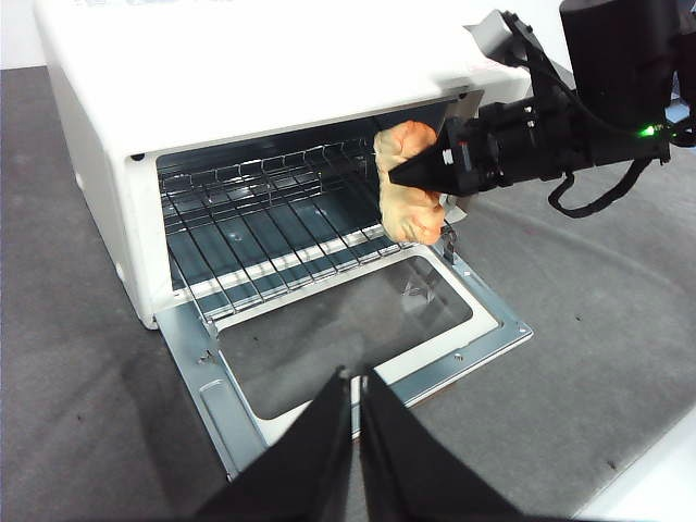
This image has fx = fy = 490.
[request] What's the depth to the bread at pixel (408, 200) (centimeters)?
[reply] Looks like 40.3 cm.
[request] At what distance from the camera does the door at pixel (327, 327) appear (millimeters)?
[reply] The depth is 463 mm.
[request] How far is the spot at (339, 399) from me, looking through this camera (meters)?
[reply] 0.100 m or so.
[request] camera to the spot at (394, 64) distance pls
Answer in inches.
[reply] It's 15.7 in away.
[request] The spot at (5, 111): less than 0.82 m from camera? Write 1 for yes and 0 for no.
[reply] 1
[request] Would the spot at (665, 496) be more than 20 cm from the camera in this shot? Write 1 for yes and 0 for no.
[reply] 1
